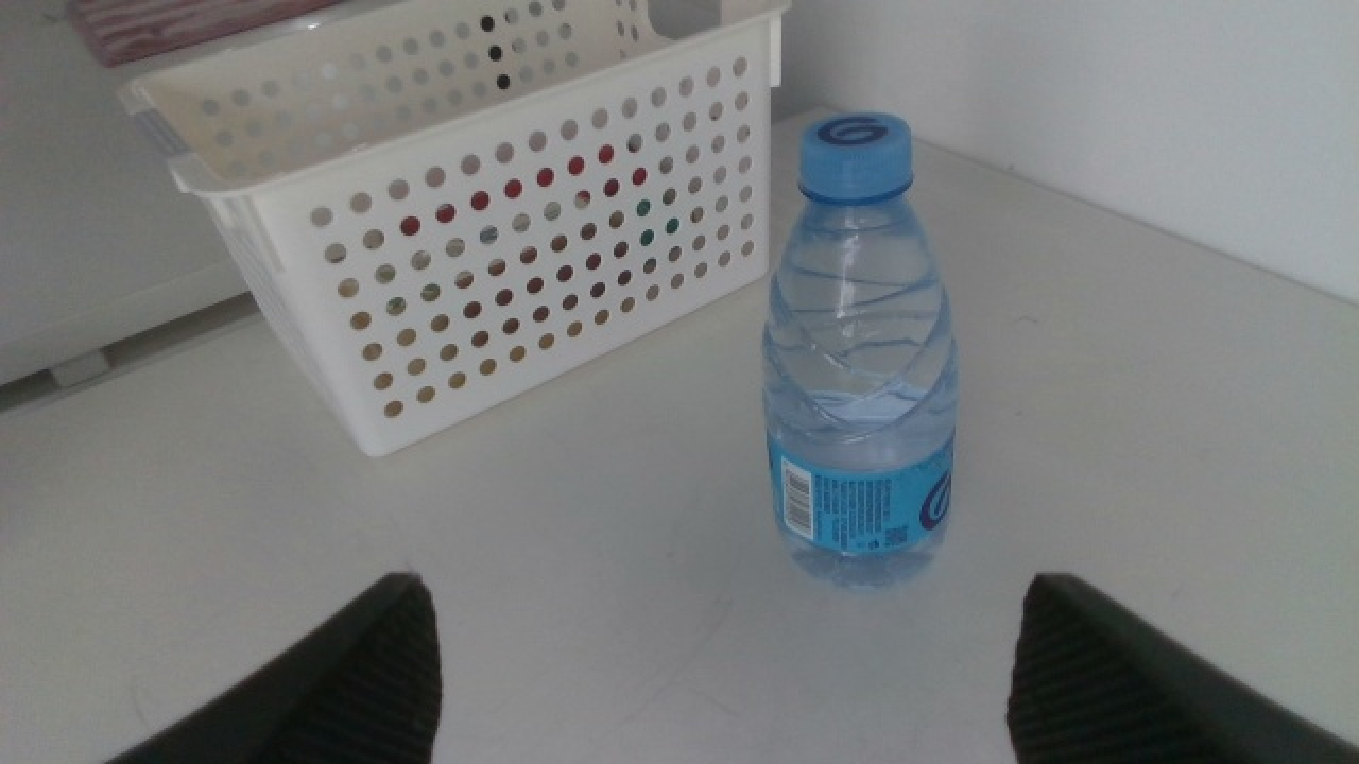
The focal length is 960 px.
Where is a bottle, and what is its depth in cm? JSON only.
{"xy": [861, 351], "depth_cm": 27.8}
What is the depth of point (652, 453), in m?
0.42
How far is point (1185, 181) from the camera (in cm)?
49.9
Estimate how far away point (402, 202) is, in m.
0.37
